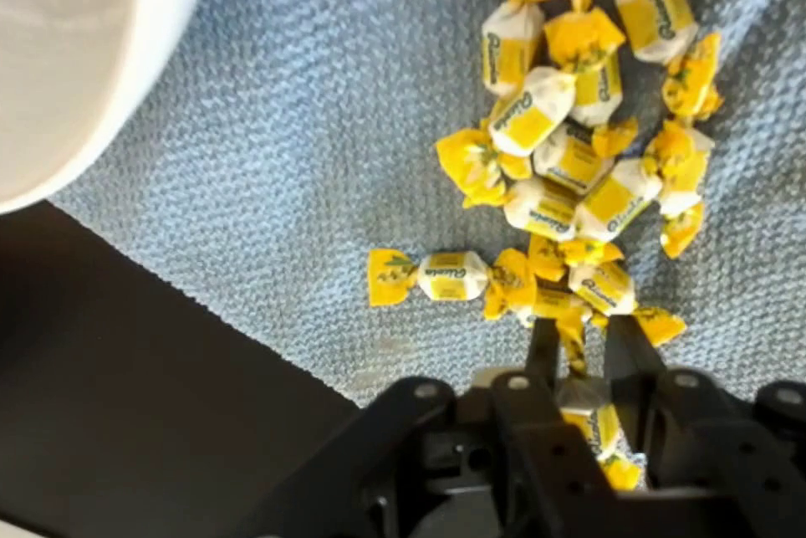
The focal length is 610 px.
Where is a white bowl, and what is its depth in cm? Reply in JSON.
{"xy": [48, 64], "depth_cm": 18.3}
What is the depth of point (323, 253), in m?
0.226
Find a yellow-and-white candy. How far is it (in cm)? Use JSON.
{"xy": [535, 110], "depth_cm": 16.4}
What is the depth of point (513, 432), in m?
0.105
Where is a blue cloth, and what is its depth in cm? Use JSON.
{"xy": [267, 174], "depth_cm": 21.0}
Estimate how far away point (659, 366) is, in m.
0.137
